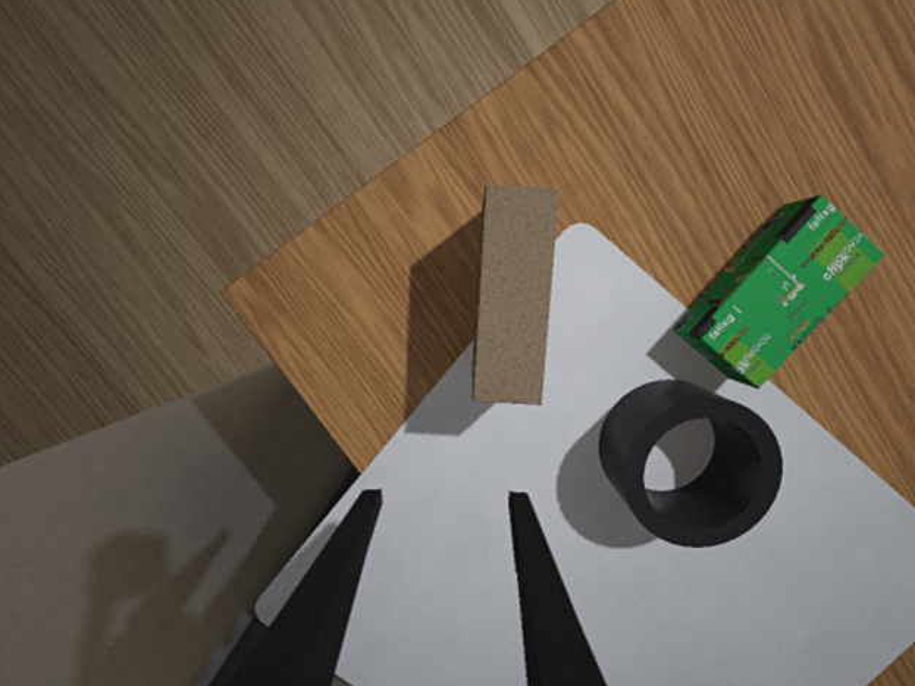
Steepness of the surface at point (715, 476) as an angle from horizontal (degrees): 90
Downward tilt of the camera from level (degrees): 82
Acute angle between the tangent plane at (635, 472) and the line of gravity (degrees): 90
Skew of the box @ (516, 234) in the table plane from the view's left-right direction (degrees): 87
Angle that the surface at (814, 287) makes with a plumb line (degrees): 90
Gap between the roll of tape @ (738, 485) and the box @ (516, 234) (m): 0.07
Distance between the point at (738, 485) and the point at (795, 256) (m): 0.16
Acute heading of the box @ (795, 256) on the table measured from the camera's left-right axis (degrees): 51
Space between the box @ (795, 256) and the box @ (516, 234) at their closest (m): 0.11
